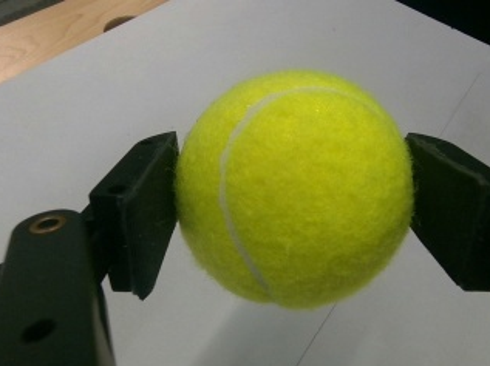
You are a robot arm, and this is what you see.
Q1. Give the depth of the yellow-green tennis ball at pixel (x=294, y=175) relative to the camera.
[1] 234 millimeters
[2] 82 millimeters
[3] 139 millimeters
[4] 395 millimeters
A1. [2] 82 millimeters

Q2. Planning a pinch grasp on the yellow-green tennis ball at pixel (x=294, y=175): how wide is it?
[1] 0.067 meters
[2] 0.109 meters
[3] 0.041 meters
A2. [1] 0.067 meters

